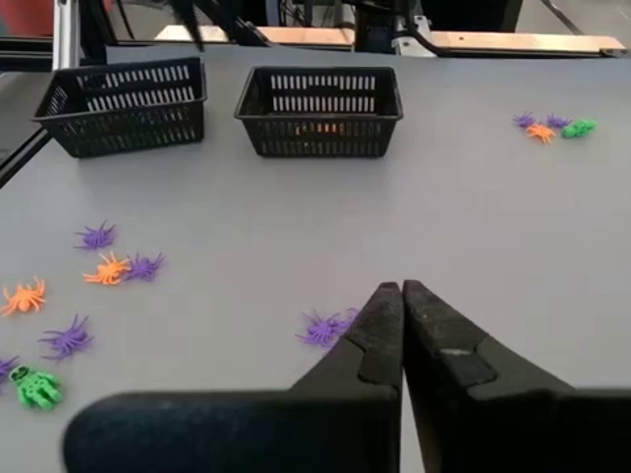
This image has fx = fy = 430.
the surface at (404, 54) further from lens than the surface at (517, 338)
yes
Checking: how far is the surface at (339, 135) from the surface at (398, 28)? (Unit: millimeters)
229
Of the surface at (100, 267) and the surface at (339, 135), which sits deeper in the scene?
surface at (339, 135)
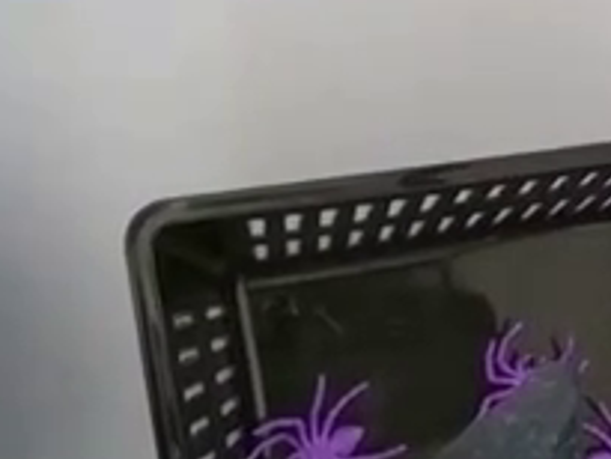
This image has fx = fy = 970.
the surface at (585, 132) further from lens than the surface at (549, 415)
yes
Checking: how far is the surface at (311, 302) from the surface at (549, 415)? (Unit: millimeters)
151
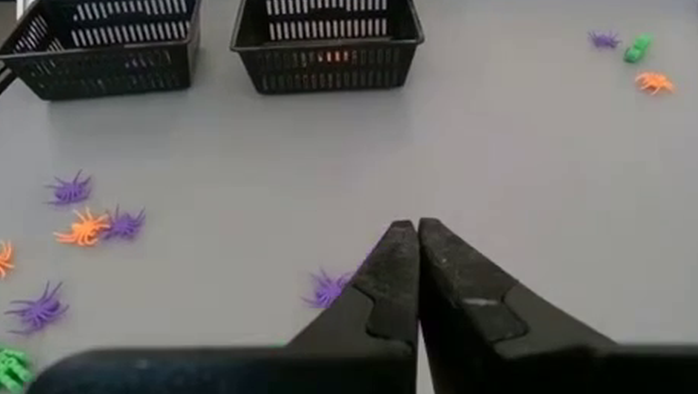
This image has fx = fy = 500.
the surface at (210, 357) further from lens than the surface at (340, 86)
no
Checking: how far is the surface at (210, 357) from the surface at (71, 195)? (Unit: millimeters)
372
